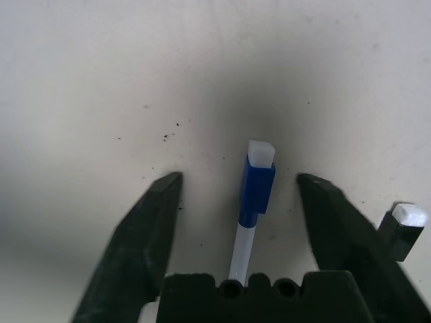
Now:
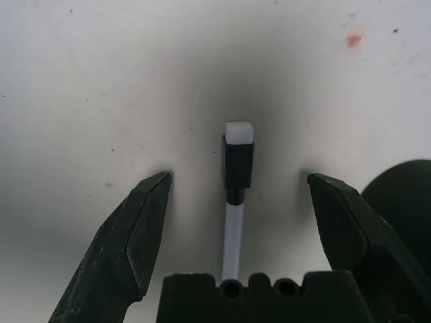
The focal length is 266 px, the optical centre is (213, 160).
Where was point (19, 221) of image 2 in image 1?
[186, 254]
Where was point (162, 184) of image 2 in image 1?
on the gripper
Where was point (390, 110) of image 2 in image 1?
out of view
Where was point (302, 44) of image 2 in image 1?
out of view
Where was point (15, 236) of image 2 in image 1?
[177, 265]
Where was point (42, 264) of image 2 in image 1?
hidden
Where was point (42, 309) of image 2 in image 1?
out of view
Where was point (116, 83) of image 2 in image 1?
[322, 162]
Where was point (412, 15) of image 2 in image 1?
out of view
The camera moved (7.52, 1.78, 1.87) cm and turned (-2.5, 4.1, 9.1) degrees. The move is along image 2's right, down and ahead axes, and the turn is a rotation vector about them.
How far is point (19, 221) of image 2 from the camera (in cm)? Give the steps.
Match in image 1: (186, 254)
Lens distortion: small
Corrected for the turn = (186, 254) rotated by (2.5, -4.1, -9.1) degrees = (181, 246)
Disparity in x = 181 - 19 = 162 px
Pixels from centre = 181 - 213 = -32 px
Depth = (focal length * move right - pixels from centre * move ahead) / disparity = (266 * 7.52 - (-32) * 1.87) / 162 = (2000.32 - (-59.84)) / 162 = 2060.16 / 162 = 12.7 cm
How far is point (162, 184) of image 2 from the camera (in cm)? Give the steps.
Match in image 1: it moves with the camera, so can't triangulate
Depth ≈ 11.2 cm
